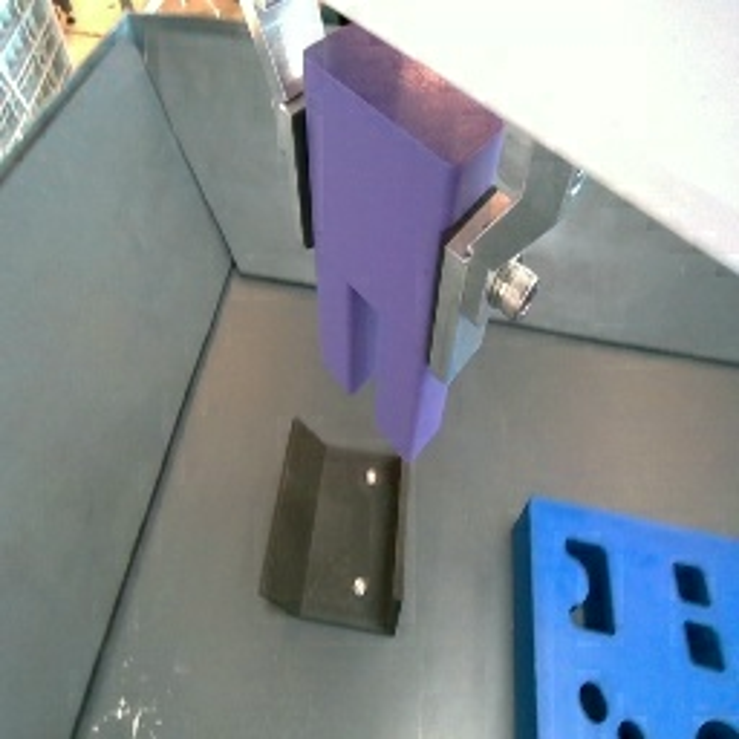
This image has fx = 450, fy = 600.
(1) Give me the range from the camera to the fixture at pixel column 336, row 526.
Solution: 393 mm.
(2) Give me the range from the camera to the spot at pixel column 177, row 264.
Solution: 484 mm.
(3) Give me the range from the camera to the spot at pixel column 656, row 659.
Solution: 308 mm.
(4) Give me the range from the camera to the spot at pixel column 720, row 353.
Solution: 491 mm.
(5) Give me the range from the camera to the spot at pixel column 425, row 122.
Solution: 103 mm.
